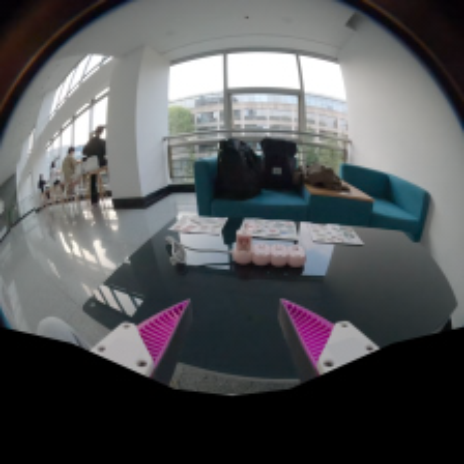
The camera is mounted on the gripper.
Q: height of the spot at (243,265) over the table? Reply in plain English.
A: Its height is 0.000m.
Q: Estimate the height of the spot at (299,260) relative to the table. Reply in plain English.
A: Its height is 0.024m.
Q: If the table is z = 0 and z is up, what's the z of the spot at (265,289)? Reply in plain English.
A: Its height is 0.000m.
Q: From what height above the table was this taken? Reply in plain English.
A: It's 0.296m up.
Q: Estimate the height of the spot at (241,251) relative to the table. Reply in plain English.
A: Its height is 0.034m.
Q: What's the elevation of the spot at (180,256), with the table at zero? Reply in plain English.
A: It's 0.018m up.
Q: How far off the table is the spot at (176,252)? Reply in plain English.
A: It's 0.022m up.
